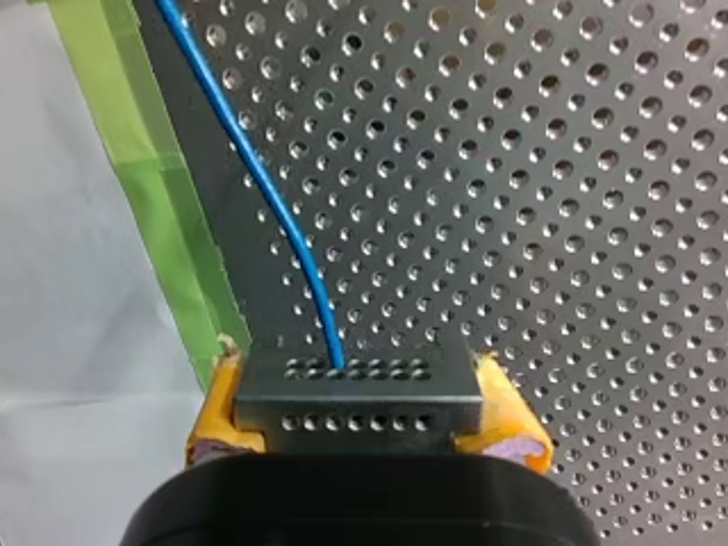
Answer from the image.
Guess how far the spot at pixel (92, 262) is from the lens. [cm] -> 39.6 cm.
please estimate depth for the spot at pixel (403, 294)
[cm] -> 37.4 cm.
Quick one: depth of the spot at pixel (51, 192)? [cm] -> 37.7 cm.
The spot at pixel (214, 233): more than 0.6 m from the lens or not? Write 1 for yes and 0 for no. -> 0
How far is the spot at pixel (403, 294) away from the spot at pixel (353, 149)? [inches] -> 3.4 in.
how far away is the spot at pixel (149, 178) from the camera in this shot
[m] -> 0.359 m.
